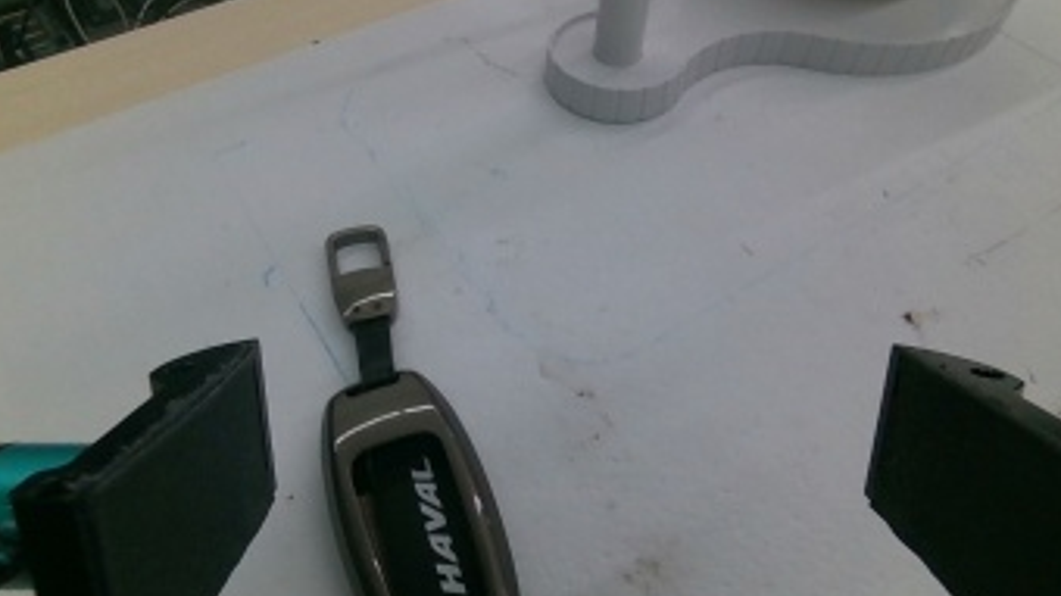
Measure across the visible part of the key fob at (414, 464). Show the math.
Physical size ≈ 3.7 cm
Opposite edges: (329, 493), (468, 447)
Apparent size = sqrt((468 - 329)^2 + (493 - 447)^2) = 146 px
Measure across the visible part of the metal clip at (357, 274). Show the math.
Physical size ≈ 1.9 cm
Opposite edges: (333, 279), (391, 269)
Apparent size = sqrt((391 - 333)^2 + (279 - 269)^2) = 59 px
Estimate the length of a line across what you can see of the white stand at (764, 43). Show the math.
Physical size ≈ 19.5 cm
Opposite edges: (550, 43), (984, 43)
Apparent size = 984 - 550 = 434 px
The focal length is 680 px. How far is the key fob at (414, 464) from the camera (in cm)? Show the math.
Depth = focal length * physical size / apparent size = 680 * 3.7 / 146 = 17.2 cm
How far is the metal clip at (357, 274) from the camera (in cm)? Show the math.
Depth = focal length * physical size / apparent size = 680 * 1.9 / 59 = 21.9 cm
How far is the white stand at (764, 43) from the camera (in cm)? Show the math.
Depth = focal length * physical size / apparent size = 680 * 19.5 / 434 = 30.6 cm
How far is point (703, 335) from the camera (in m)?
0.218
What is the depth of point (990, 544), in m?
0.077
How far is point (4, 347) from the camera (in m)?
0.213
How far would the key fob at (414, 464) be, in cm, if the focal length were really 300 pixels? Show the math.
Depth = focal length * physical size / apparent size = 300 * 3.7 / 146 = 7.6 cm
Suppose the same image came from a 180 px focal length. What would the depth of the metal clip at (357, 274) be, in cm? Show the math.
Depth = focal length * physical size / apparent size = 180 * 1.9 / 59 = 5.8 cm
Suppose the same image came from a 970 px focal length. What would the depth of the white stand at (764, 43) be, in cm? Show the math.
Depth = focal length * physical size / apparent size = 970 * 19.5 / 434 = 43.6 cm
